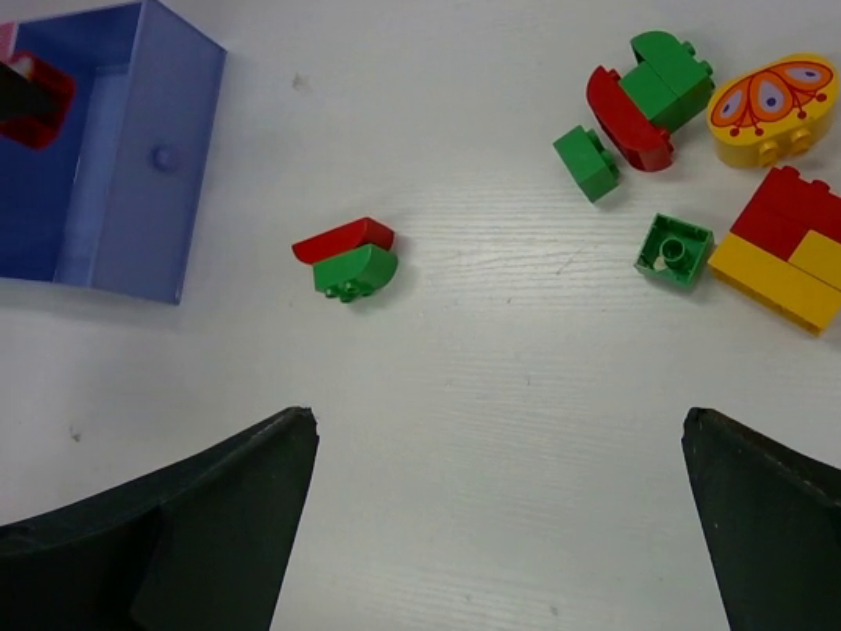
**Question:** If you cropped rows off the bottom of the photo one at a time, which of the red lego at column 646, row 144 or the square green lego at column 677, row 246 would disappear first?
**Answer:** the square green lego

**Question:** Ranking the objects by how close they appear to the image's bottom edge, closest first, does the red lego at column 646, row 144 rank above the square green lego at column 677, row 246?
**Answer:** no

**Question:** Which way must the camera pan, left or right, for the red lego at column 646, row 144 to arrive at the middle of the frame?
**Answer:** right

